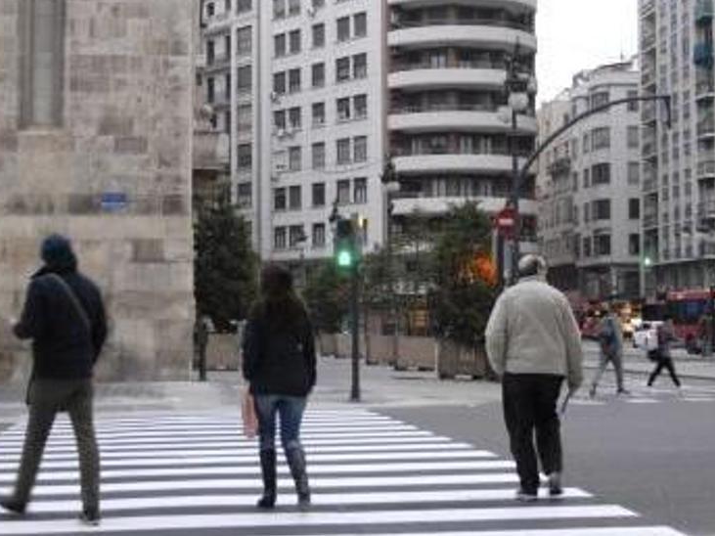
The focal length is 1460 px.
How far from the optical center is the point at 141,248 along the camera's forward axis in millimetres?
30004

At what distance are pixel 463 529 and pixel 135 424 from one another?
443 inches

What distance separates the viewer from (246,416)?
35.2 feet

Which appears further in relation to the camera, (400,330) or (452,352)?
(400,330)

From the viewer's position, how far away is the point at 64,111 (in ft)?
98.3

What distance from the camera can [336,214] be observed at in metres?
32.9

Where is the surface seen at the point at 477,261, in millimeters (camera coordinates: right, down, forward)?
(2721, -144, 33113)

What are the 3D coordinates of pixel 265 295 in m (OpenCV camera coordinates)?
(-0.66, 0.20, 10.54)

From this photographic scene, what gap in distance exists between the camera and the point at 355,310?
84.5 feet

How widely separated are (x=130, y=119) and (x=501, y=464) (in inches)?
721

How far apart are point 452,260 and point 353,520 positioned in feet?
76.6

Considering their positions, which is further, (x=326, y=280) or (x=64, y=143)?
(x=326, y=280)

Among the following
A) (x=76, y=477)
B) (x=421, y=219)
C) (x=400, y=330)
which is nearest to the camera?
(x=76, y=477)

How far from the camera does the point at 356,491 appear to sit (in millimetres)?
11625

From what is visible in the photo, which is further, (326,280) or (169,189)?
(326,280)

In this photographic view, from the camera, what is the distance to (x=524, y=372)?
10.7 meters

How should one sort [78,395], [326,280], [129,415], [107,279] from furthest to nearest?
[326,280] → [107,279] → [129,415] → [78,395]

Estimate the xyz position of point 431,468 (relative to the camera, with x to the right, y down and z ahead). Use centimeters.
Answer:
(68, 182, 1330)

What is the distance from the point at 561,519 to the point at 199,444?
7.03 metres

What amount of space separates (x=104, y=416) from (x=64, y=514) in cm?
1186

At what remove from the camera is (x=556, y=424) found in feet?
35.8

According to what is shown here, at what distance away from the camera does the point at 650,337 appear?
33.7 m

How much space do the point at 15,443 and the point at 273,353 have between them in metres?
7.43
